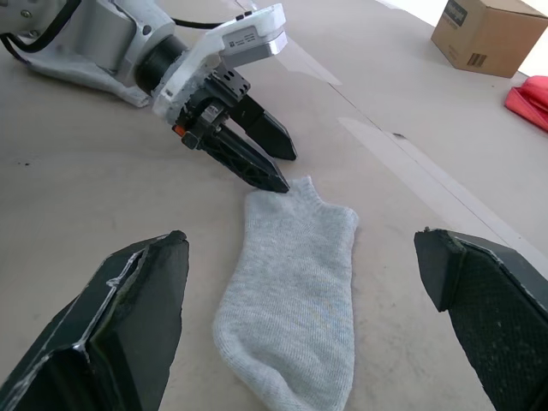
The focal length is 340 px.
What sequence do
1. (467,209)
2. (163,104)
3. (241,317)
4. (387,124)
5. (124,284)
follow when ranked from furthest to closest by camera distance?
(387,124), (467,209), (163,104), (241,317), (124,284)

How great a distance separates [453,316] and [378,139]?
11.23 inches

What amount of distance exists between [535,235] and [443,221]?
0.081m

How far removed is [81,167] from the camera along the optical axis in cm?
25.3

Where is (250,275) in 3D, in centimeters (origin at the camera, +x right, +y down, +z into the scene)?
(-1.4, 4.4, 20.7)

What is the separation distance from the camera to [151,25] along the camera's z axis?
229 mm

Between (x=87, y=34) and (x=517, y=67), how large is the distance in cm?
62.3

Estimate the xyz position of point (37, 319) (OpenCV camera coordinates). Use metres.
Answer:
(-0.122, 0.060, 0.170)

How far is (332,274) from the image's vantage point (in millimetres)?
216

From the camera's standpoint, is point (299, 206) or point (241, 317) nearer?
point (241, 317)

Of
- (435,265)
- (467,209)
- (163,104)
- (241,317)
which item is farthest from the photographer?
(467,209)

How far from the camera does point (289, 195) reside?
263 millimetres

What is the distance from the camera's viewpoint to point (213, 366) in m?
0.166

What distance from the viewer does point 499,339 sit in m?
0.069

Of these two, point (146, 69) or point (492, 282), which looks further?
point (146, 69)

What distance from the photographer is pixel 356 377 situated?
0.565 ft

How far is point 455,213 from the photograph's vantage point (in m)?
0.280

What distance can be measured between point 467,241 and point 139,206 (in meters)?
0.209

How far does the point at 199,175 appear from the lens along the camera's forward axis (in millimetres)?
265

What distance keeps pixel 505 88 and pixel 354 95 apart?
0.278 m

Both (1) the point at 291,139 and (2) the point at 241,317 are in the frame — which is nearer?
(2) the point at 241,317

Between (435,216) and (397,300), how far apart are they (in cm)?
9.8

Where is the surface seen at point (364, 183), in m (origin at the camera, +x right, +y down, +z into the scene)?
(0.078, -0.018, 0.289)
